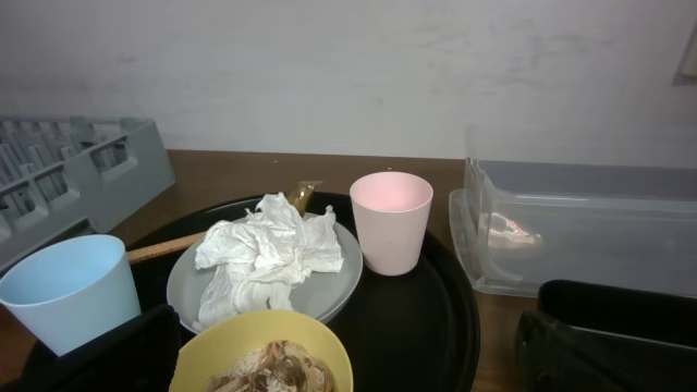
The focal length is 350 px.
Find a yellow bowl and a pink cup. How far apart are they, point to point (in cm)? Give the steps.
Yellow bowl: pixel (241, 335), depth: about 25.4 cm
Pink cup: pixel (390, 194), depth: about 36.7 cm
Gap in the image plane: about 15.9 cm
Depth gap = 36.7 - 25.4 = 11.3 cm
Straight-line distance = sqrt(gap in the image plane^2 + depth gap^2) = sqrt(15.9^2 + 11.3^2) = 19.5 cm
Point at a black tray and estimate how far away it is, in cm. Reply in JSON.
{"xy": [405, 325], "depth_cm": 30.2}
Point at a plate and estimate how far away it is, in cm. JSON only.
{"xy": [320, 295], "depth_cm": 33.0}
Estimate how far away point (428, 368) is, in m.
0.265
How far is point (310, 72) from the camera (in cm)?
57.7
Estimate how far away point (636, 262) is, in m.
0.295
